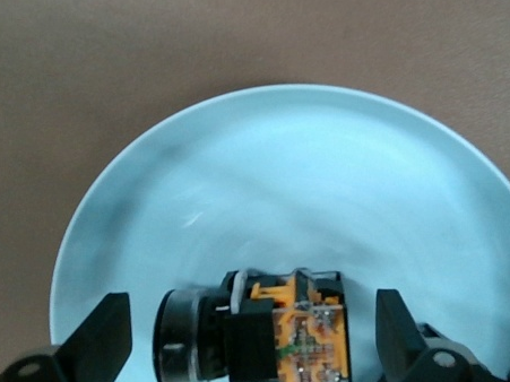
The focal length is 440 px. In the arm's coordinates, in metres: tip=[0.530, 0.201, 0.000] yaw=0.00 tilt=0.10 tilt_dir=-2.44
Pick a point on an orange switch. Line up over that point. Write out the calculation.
Orange switch: pixel (256, 344)
Spot straight below the gripper: (255, 301)
Offset right in the picture ≈ 0.002 m
Offset up in the picture ≈ -0.005 m
Picture right, in the arm's axes = (cos(yaw), sin(yaw)) = (cos(0.00), sin(0.00)) = (1.000, 0.000)
Picture up, in the arm's axes = (-sin(yaw), cos(yaw)) = (0.000, 1.000)
Move = offset right × picture right + offset up × picture up = 0.002 × (1.000, 0.000) + (-0.005) × (0.000, 1.000) = (0.002, -0.005) m
New position = tip + move = (0.530, 0.201) + (0.002, -0.005) = (0.532, 0.196) m
Length of the move = √(0.002² + (-0.005)²) = 0.005 m
Lined up before the move (within 0.02 m)? 0.005 < 0.02, so yes
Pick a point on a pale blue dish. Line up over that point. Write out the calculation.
Pale blue dish: pixel (313, 164)
Spot straight below the gripper: (255, 301)
Offset right in the picture ≈ 0.022 m
Offset up in the picture ≈ 0.051 m
Picture right, in the arm's axes = (cos(yaw), sin(yaw)) = (cos(0.00), sin(0.00)) = (1.000, 0.000)
Picture up, in the arm's axes = (-sin(yaw), cos(yaw)) = (0.000, 1.000)
Move = offset right × picture right + offset up × picture up = 0.022 × (1.000, 0.000) + 0.051 × (0.000, 1.000) = (0.022, 0.051) m
New position = tip + move = (0.530, 0.201) + (0.022, 0.051) = (0.552, 0.252) m
Length of the move = √(0.022² + 0.051²) = 0.056 m
Lined up before the move (within 0.02 m)? 0.056 ≥ 0.02, so no
